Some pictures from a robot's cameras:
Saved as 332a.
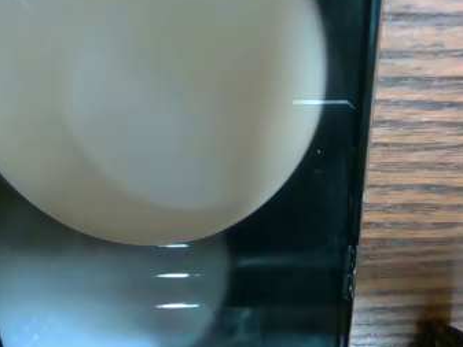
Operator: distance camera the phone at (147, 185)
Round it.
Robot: 8 cm
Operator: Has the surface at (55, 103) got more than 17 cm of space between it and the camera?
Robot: no
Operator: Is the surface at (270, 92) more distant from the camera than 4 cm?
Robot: yes
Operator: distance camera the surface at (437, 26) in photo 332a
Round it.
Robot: 7 cm
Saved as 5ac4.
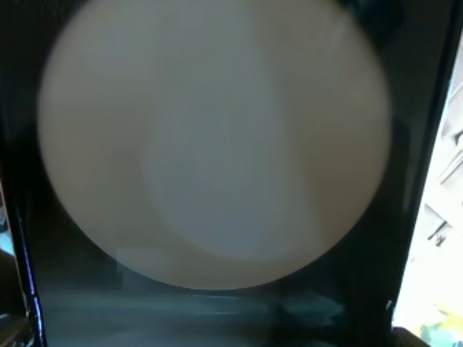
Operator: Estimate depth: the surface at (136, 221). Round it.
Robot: 8 cm
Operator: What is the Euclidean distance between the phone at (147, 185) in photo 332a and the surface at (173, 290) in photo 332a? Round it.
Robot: 2 cm
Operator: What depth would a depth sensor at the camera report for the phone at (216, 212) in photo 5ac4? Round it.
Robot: 8 cm
